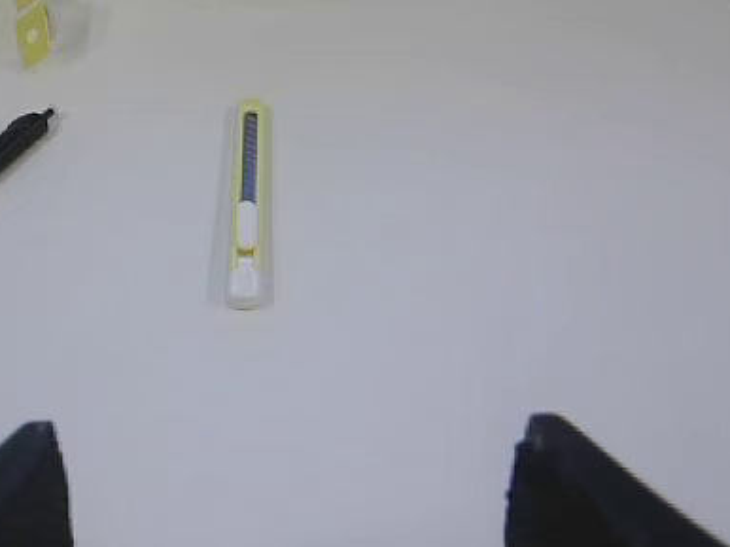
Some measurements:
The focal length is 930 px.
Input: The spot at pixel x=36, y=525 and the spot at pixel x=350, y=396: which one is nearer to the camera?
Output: the spot at pixel x=36, y=525
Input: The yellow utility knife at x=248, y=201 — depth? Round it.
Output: 42 cm
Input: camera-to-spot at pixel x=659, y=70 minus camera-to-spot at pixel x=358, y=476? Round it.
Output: 15 cm
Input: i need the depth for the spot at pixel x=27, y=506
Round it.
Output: 10 cm
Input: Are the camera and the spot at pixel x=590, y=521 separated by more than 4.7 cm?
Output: yep
